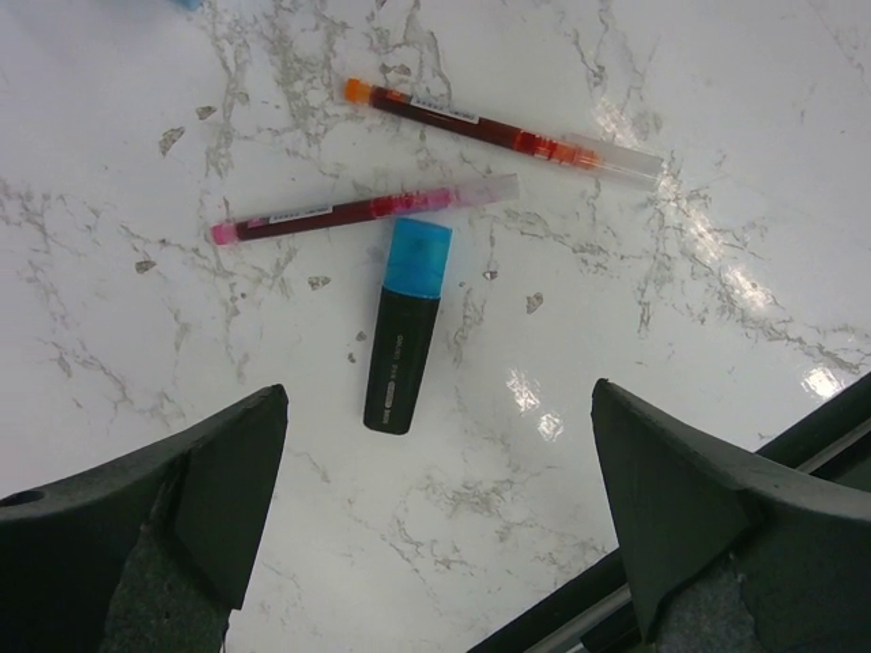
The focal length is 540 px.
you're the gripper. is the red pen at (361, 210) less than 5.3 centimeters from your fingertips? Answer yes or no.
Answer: no
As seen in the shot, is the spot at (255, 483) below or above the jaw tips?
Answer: below
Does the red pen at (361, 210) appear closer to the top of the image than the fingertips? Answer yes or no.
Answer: yes
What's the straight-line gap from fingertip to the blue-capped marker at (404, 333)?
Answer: 4.0 inches
